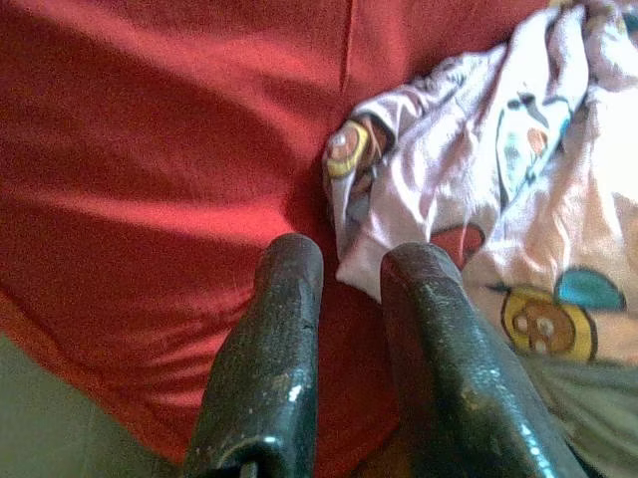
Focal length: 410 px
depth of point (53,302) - 9 in
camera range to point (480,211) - 14 in
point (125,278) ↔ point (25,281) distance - 2 in
